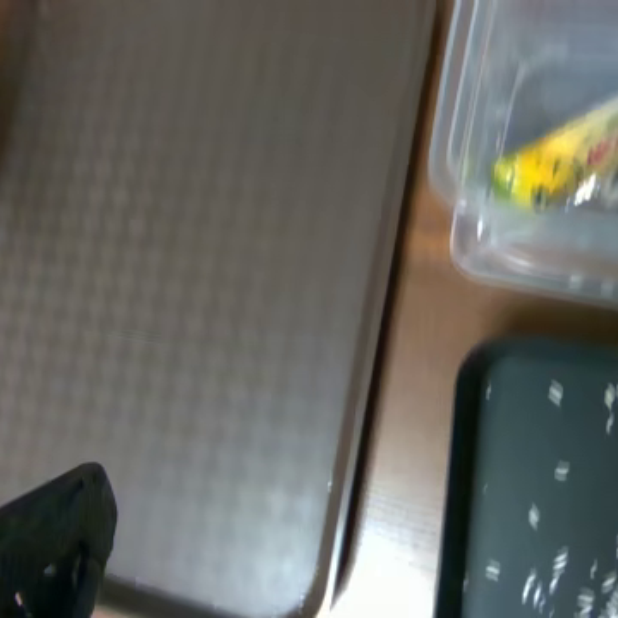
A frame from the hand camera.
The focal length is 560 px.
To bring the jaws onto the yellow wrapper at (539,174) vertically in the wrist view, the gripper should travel 0.7 inches up.
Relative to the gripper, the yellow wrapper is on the right.
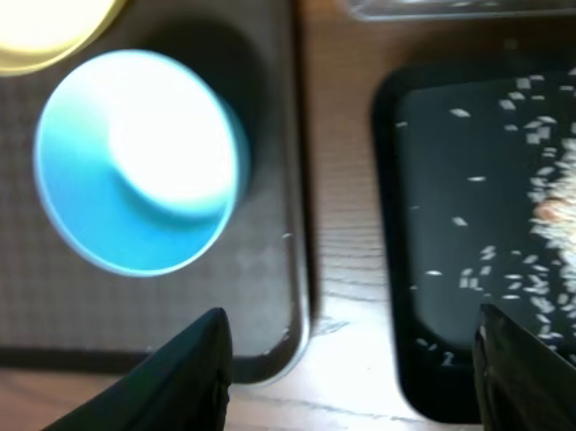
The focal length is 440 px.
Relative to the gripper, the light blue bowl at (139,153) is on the left.
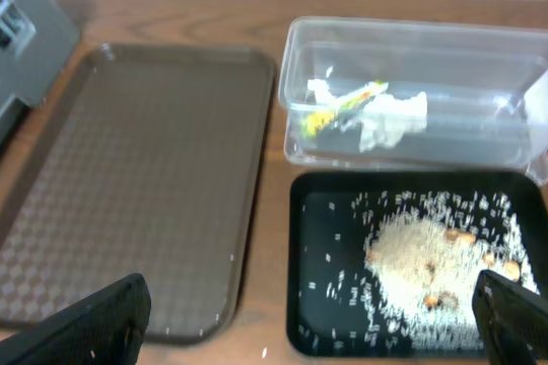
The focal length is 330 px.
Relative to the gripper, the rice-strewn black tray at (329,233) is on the right.
